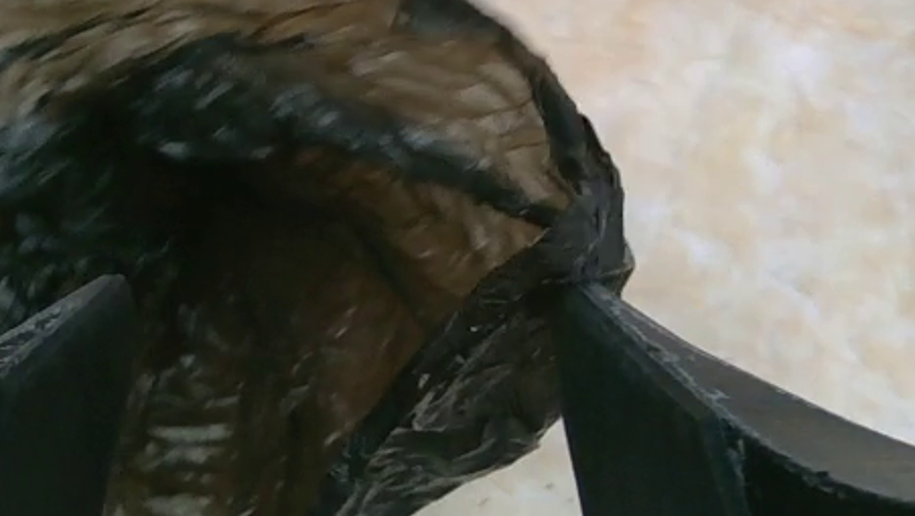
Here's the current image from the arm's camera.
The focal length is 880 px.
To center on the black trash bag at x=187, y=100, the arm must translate left.
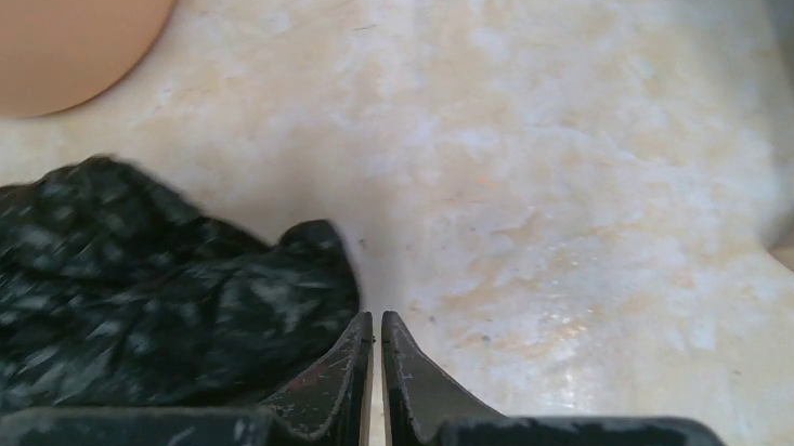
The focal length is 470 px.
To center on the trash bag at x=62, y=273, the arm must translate left.
